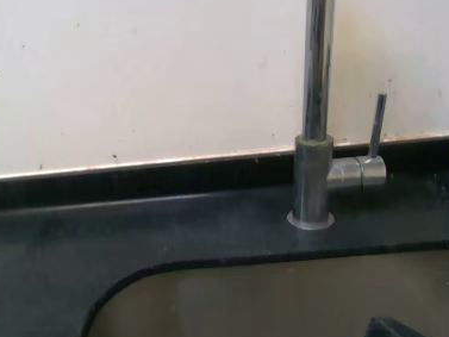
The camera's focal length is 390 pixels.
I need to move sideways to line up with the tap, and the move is 14.6 cm right.
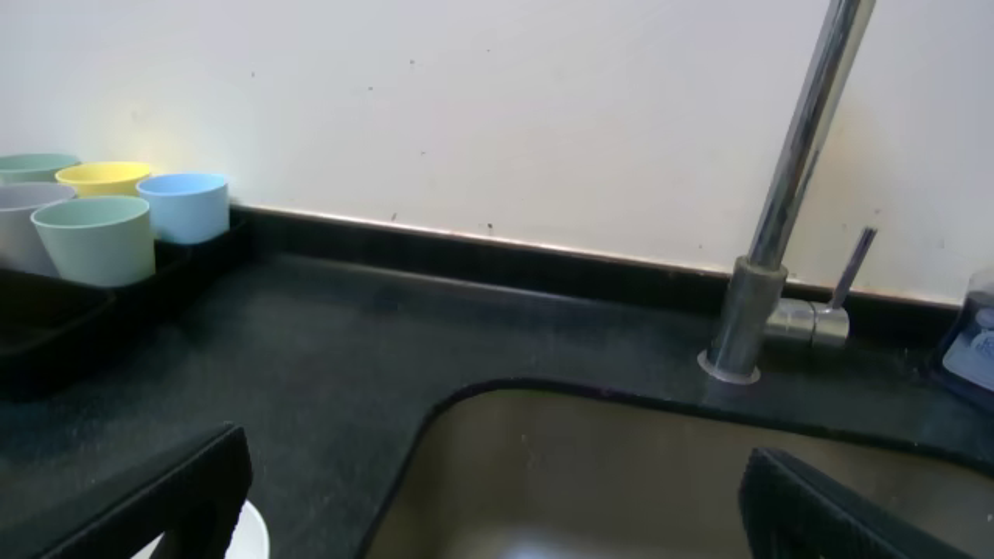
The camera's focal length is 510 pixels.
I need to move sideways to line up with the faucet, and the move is 19.9 cm right.
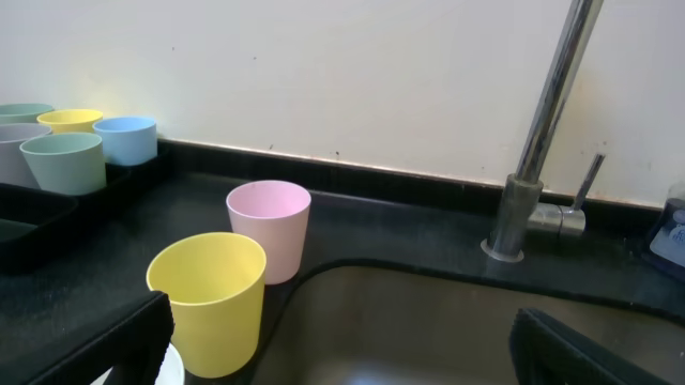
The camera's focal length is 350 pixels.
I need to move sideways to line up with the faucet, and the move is 19.8 cm right.
